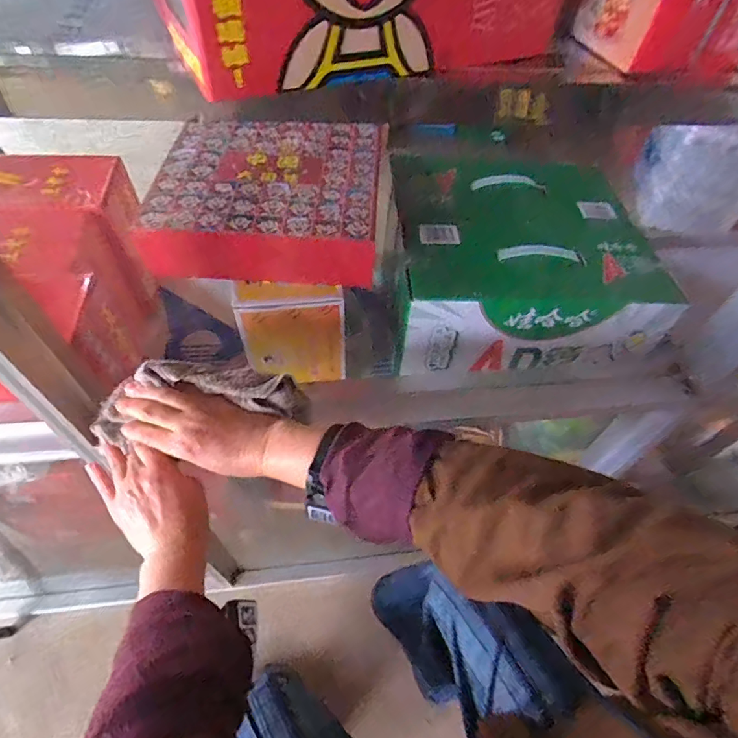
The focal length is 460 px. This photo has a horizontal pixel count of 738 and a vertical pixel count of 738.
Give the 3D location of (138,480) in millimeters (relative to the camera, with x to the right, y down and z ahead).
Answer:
(-209, 102, 419)

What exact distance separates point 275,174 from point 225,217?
9.9 cm

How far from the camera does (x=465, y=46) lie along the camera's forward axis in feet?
1.09

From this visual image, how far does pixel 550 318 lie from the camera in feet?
1.78

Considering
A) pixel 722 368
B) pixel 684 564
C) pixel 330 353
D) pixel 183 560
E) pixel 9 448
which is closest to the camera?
pixel 684 564

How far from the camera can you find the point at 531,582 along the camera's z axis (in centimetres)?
25.9

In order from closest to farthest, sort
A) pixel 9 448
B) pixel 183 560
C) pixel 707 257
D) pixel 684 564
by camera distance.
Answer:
pixel 684 564 < pixel 183 560 < pixel 9 448 < pixel 707 257

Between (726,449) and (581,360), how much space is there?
0.71 m

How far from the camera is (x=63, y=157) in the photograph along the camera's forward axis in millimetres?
651

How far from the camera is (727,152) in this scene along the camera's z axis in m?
1.66

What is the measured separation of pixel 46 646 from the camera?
969 millimetres

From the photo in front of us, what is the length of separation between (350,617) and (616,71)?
3.427ft

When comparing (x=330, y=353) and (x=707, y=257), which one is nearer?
(x=330, y=353)

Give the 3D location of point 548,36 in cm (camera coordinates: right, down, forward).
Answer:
(13.5, -24.9, 34.7)

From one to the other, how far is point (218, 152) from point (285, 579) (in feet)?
2.94

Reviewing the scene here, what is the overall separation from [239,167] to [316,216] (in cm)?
13.1

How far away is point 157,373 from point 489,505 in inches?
12.12

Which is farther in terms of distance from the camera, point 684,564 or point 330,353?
point 330,353

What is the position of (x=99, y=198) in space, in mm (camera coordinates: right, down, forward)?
(-355, -223, 620)

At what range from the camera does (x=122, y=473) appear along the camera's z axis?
0.44 metres

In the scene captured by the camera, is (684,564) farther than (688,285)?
No

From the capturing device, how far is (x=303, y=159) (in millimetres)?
591

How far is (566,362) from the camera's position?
0.60 m
